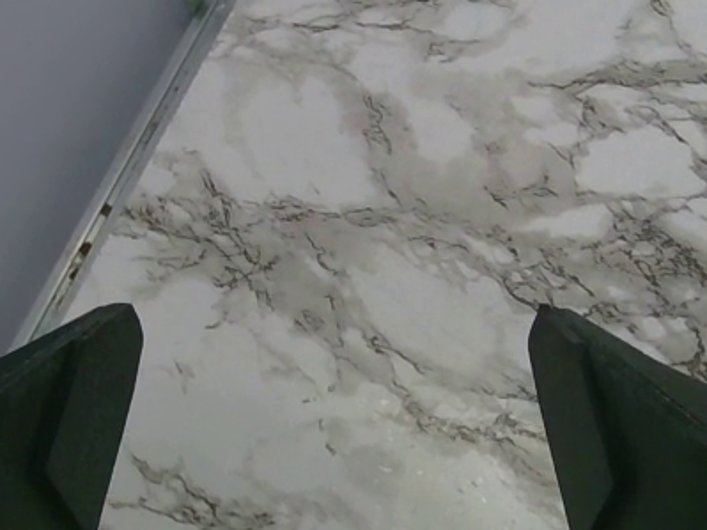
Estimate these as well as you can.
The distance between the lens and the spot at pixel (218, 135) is 40.7 centimeters.
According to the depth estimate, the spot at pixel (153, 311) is 38.0 centimeters from the camera.
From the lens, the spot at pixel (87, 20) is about 41.6 centimeters away.
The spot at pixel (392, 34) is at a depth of 39.9 centimeters.
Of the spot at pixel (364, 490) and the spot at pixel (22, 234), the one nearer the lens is the spot at pixel (364, 490).
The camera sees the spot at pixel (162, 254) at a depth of 39.0 centimeters.
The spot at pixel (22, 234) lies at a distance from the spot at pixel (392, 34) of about 25.4 centimeters.
